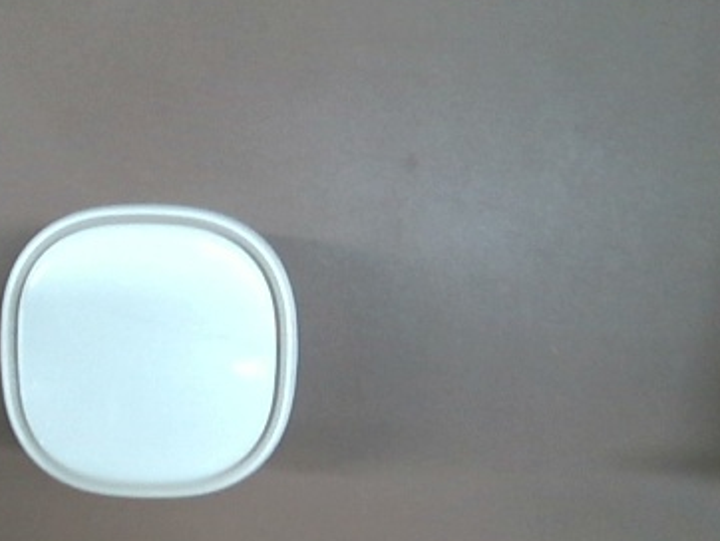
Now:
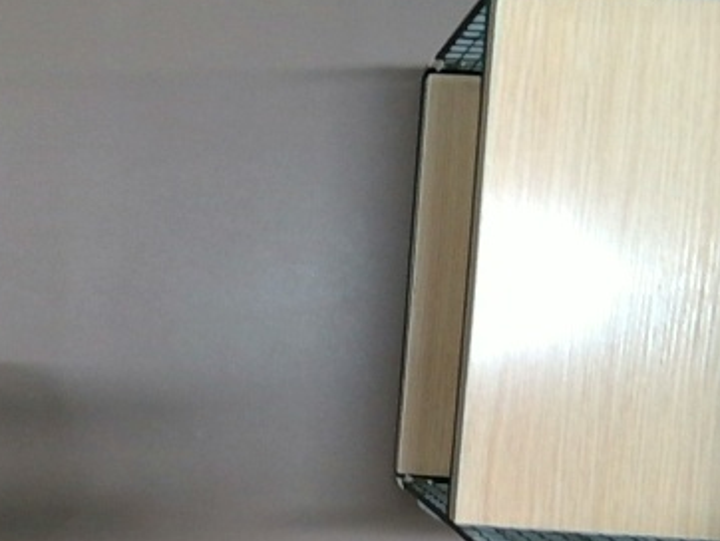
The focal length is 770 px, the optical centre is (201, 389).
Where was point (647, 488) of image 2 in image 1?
out of view
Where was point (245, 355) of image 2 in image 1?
[629, 257]
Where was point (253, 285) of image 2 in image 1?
[652, 171]
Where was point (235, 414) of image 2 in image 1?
[605, 329]
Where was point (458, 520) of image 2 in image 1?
out of view
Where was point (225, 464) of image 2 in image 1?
[584, 388]
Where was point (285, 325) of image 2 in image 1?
[682, 223]
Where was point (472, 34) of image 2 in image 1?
out of view
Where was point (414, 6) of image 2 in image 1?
out of view
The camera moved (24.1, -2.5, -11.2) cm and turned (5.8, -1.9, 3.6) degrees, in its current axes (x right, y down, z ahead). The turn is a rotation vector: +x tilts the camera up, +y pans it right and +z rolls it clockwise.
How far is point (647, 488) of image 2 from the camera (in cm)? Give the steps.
Same point in image 1: out of view, so can't triangulate
Depth by eye ~ 41.6 cm
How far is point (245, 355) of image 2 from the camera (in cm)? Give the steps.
Same point in image 1: (629, 257)
Lens distortion: small
Corrected for the turn = (629, 257) rotated by (-5.8, 1.9, -3.6) degrees = (650, 307)
Parallax in x = 650 - 245 = 405 px
Pixels from centre = 650 - 201 = 449 px
Depth = (focal length * move right - pixels from centre * move ahead) / parallax = (770 * 24.1 - 449 * (-11.2)) / 405 = (18557 - (-5028.8)) / 405 = 23585.8 / 405 = 58.2 cm
